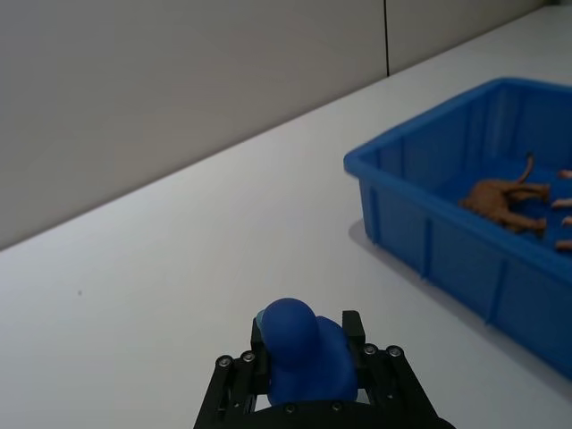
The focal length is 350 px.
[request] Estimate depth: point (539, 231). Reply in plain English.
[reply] Point (539, 231) is at a depth of 22.6 cm.
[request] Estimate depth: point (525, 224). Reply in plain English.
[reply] Point (525, 224) is at a depth of 21.2 cm.
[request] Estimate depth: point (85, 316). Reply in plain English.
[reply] Point (85, 316) is at a depth of 26.6 cm.
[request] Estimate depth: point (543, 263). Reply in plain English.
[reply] Point (543, 263) is at a depth of 14.0 cm.
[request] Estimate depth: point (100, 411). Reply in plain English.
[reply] Point (100, 411) is at a depth of 20.4 cm.
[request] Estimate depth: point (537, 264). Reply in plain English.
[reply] Point (537, 264) is at a depth of 14.1 cm.
